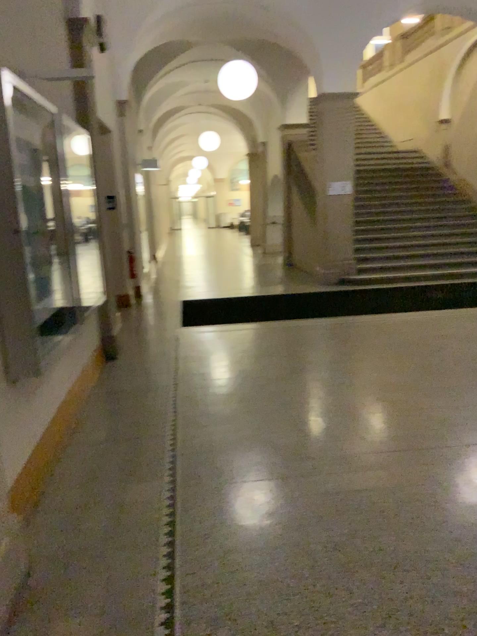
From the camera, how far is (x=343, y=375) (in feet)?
15.4

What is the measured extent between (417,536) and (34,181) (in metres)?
2.56

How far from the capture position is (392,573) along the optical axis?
7.19 feet

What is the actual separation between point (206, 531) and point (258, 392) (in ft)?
6.17

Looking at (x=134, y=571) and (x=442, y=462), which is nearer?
(x=134, y=571)

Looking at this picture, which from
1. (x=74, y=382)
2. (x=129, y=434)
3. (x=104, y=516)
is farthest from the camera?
(x=74, y=382)

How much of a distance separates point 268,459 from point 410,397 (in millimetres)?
1477

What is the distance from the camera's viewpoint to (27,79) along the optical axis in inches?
106

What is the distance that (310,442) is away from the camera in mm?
3428

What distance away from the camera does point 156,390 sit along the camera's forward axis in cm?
447

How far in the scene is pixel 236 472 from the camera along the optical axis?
3.07 m

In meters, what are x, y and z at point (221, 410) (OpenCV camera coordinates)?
(-0.12, 0.75, 4.00)

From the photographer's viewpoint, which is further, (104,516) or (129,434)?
(129,434)

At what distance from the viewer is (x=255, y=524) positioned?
2564 mm

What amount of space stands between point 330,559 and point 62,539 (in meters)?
1.26

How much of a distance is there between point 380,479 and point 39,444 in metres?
1.86

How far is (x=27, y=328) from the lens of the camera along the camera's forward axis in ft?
8.50

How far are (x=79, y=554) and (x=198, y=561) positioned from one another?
550 millimetres

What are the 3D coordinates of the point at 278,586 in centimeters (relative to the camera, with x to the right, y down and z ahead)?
(17, 112, 215)

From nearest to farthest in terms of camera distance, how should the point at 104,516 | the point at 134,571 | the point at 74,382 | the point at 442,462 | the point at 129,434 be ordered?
1. the point at 134,571
2. the point at 104,516
3. the point at 442,462
4. the point at 129,434
5. the point at 74,382

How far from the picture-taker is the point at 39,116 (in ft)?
9.56

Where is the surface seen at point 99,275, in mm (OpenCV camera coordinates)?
(-1218, -311, 4676)

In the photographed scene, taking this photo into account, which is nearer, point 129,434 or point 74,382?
point 129,434
